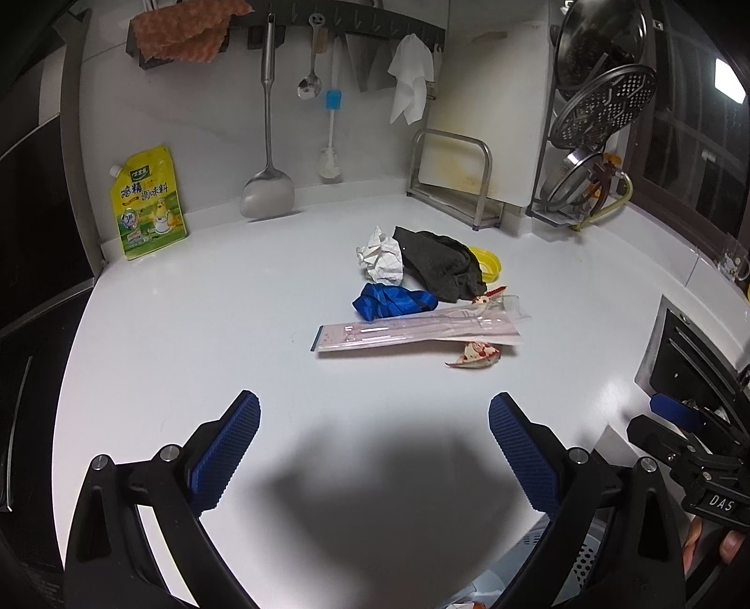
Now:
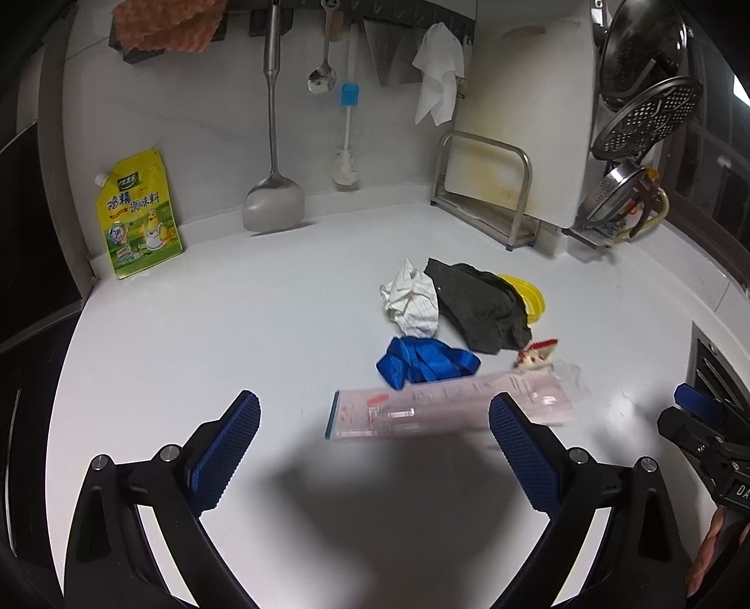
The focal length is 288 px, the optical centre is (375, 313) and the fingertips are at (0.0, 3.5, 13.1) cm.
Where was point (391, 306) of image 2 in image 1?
[365, 262]
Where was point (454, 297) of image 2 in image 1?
[416, 254]
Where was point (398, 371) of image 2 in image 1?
[369, 305]
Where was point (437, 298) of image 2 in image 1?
[401, 255]
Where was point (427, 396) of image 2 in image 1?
[393, 323]
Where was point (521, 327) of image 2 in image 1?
[476, 281]
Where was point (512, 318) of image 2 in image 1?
[468, 273]
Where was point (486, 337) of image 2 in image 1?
[444, 286]
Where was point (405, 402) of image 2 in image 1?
[375, 326]
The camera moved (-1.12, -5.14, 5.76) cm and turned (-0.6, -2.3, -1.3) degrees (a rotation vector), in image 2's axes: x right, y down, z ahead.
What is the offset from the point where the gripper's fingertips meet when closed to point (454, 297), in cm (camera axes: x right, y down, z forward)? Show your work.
Same point in image 1: (416, 254)
Lens distortion: small
With the camera's turn undone = (416, 254) rotated by (0.6, 2.3, 1.3) degrees = (429, 252)
Parallax in y = 252 - 297 = -45 px
Pixels from centre = 252 - 313 = -61 px
Depth = (focal length * move down - pixels from centre * move ahead) / parallax = (288 * (-5.14) - (-61) * 5.76) / (-45) = (-1480.32 - (-351.36)) / (-45) = -1128.96 / (-45) = 25.1 cm
Right of the camera ~ 7.1 cm
Down from the camera ~ -1.5 cm
From the fingertips = (right, down, depth) - fingertips = (7.1, -1.5, 25.1) - (0.0, 3.5, 13.1) = (7.1, -5.0, 12.0) cm
Would the fingertips close on that exact spot? no
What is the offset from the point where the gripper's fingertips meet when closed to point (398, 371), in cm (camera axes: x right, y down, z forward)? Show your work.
Same point in image 1: (369, 305)
Lens distortion: small
With the camera's turn undone = (369, 305) rotated by (0.6, 2.3, 1.3) degrees = (381, 302)
Parallax in y = 302 - 371 = -69 px
Pixels from centre = 302 - 313 = -11 px
Depth = (focal length * move down - pixels from centre * move ahead) / parallax = (288 * (-5.14) - (-11) * 5.76) / (-69) = (-1480.32 - (-63.36)) / (-69) = -1416.96 / (-69) = 20.5 cm
Right of the camera = (x - centre x) * depth / focal length = (398 - 375) * 20.5 / 288 = 1.6 cm
Down from the camera = (y - centre y) * depth / focal length = (371 - 313) * 20.5 / 288 = 4.1 cm
From the fingertips = (right, down, depth) - fingertips = (1.6, 4.1, 20.5) - (0.0, 3.5, 13.1) = (1.6, 0.6, 7.4) cm
Would the fingertips close on that exact spot? no
